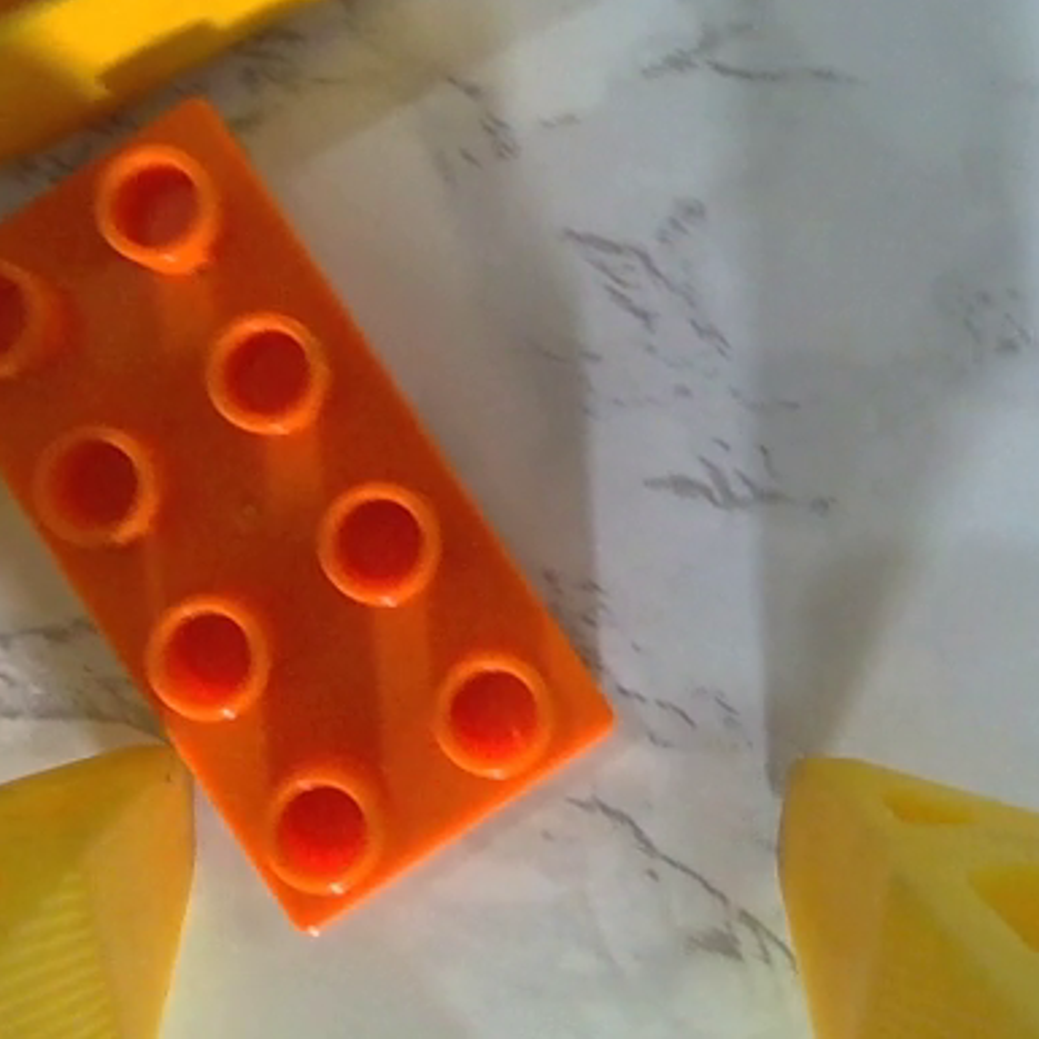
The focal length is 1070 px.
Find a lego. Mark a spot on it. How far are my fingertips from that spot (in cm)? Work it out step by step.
Where the fingertips would meet: pixel (489, 809), depth ≈ 9.3 cm
Lego: pixel (360, 676), depth ≈ 8.5 cm
Forward = object depth − fingertip depth = 8.5 − 9.3 = -0.8 cm
Right of the fingertips ≈ -1.0 cm
Down from the fingertips ≈ -1.4 cm
Distance = √(forward² + right² + down²) = √((-0.8)² + (-1.0)² + (-1.4)²) = 1.9 cm
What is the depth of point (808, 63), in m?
0.10
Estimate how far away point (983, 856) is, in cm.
7.1
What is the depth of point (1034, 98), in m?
0.10
